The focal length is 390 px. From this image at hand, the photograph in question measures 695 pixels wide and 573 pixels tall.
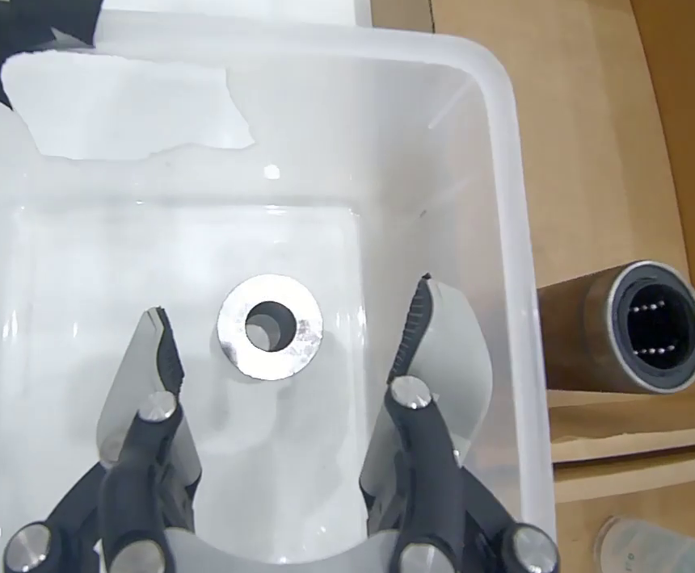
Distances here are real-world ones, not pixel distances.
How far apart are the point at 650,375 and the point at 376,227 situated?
126 millimetres

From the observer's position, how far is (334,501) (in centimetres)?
18.0

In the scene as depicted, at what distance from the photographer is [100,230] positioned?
171 mm

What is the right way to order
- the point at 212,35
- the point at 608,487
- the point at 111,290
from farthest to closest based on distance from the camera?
the point at 111,290 > the point at 608,487 > the point at 212,35

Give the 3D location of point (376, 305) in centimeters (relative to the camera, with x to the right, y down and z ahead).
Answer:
(1.2, 1.0, 19.5)

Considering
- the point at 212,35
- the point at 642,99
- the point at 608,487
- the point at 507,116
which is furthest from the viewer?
the point at 642,99

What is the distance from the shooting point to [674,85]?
0.269 metres

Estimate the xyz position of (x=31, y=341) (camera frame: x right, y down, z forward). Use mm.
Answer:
(-143, 25, 155)

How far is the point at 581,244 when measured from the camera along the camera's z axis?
240 mm

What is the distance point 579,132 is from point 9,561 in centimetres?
31.8

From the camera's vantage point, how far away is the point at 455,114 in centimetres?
12.9

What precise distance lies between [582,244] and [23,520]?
319mm

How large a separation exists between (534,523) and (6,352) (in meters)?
0.209

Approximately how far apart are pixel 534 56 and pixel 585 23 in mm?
58

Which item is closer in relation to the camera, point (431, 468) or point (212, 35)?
point (431, 468)

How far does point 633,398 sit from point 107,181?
12.00 inches

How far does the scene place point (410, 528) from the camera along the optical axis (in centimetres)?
6.3

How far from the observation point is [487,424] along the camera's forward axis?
0.116 meters

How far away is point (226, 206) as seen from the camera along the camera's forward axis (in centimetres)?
18.7

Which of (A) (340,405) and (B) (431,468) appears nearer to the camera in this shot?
(B) (431,468)

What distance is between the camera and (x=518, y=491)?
10.3 cm

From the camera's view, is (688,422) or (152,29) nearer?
(152,29)

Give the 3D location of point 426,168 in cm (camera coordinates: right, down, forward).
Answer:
(2.8, -4.4, 14.9)
